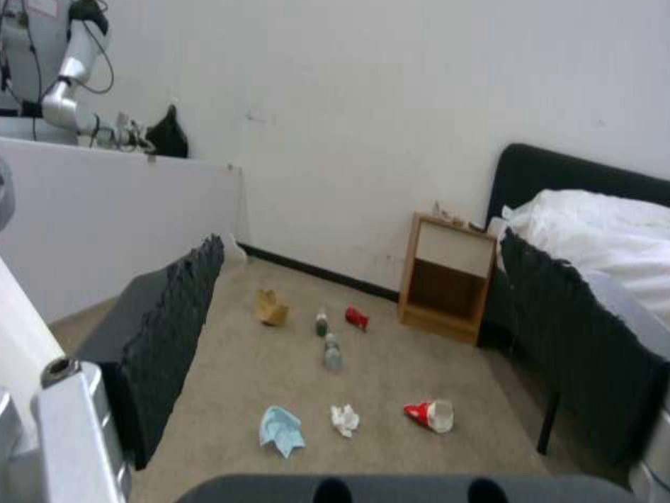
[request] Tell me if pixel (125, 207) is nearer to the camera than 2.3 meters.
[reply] Yes
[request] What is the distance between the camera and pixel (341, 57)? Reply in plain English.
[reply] Pixel (341, 57) sits 1.99 meters from the camera.
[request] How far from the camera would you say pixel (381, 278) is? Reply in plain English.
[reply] The estimated depth of pixel (381, 278) from the camera is 2.08 meters.
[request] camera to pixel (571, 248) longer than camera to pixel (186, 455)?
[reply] Yes
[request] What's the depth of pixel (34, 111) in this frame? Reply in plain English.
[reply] The distance from the camera to pixel (34, 111) is 1.39 meters.
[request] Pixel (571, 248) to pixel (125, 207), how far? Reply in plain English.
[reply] Between pixel (571, 248) and pixel (125, 207), the distance is 1.52 meters.
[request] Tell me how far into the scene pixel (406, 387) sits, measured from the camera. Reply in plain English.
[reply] From where the picture was taken, pixel (406, 387) is about 1.23 meters away.
